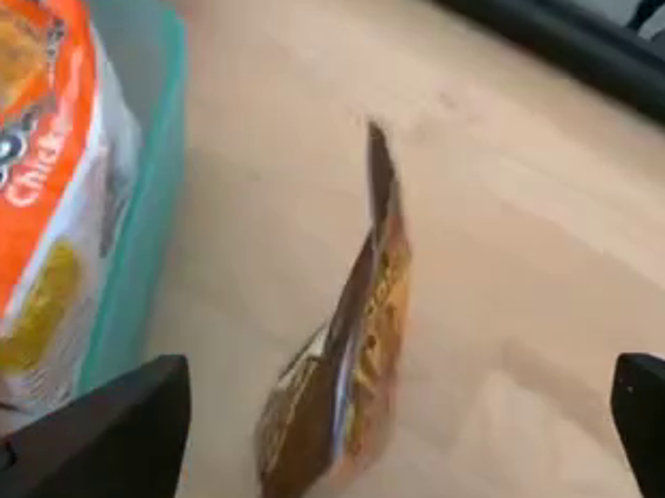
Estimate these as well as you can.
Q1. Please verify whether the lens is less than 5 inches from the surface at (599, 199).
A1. no

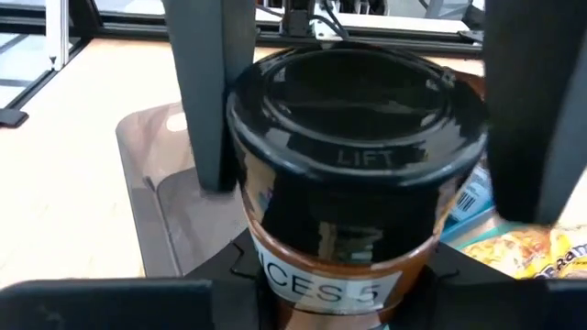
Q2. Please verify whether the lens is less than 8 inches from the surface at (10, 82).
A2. no

